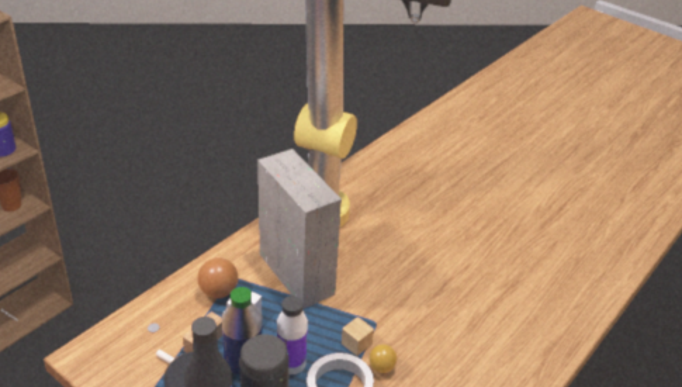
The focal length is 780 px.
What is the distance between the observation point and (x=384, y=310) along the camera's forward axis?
4.320 feet

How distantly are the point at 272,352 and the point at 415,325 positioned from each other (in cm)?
31.4

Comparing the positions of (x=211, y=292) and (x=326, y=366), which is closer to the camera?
(x=326, y=366)

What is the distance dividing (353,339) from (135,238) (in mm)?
1727

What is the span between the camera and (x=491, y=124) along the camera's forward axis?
177.8 cm

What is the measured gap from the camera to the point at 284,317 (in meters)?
1.144

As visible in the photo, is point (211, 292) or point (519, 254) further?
point (519, 254)

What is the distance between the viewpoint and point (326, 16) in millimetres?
1179

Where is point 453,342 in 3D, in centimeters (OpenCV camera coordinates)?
(18.2, 24.1, 126.8)

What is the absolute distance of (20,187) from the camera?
2340 mm

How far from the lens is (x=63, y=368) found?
3.935 feet

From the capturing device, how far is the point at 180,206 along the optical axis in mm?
2932

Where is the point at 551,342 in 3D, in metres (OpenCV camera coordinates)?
(0.346, 0.244, 1.277)

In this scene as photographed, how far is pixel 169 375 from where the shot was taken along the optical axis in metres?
1.153

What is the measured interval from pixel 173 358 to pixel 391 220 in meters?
0.495

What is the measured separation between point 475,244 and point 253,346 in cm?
54.5
